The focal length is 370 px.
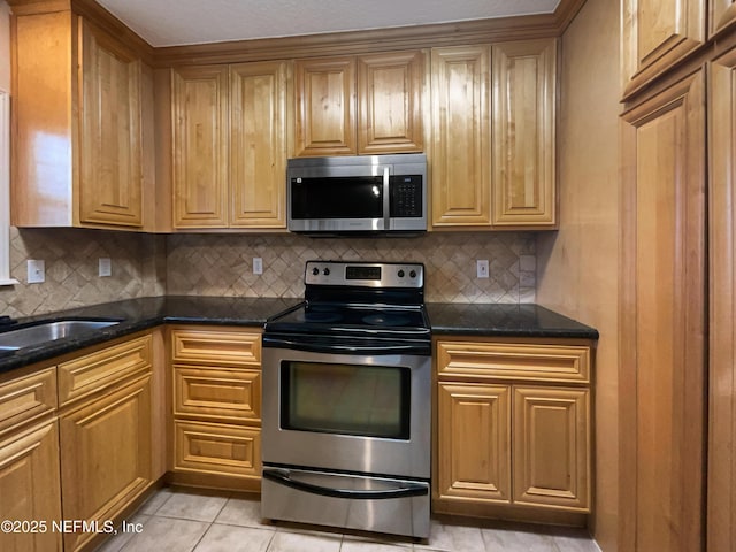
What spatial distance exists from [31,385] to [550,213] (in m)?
2.26

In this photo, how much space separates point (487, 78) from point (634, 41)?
3.03ft

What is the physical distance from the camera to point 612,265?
4.55 feet

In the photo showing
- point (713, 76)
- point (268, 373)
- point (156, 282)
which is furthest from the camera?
point (156, 282)

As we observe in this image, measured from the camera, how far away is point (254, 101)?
210cm

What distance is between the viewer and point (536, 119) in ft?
6.16

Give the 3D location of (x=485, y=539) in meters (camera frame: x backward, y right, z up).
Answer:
(-1.62, 0.52, -1.17)

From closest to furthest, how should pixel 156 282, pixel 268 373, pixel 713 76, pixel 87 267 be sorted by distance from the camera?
pixel 713 76 < pixel 268 373 < pixel 87 267 < pixel 156 282

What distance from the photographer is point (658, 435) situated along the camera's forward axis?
99 cm

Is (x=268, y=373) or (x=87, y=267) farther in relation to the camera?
(x=87, y=267)

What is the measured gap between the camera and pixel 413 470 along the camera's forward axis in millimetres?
1596

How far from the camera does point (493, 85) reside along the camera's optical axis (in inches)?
74.6

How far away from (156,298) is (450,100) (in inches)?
86.2

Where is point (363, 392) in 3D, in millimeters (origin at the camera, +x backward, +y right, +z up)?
(-1647, -18, -524)

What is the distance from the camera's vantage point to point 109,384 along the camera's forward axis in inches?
60.7

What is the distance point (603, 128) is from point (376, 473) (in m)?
1.71

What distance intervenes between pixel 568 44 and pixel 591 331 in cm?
137

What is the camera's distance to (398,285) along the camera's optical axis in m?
2.21

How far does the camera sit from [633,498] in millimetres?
1123

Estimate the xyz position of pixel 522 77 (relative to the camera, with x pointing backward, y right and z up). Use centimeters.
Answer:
(-187, 79, 101)

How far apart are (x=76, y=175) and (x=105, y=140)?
0.27 metres

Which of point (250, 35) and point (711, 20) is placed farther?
point (250, 35)

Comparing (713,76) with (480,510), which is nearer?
(713,76)
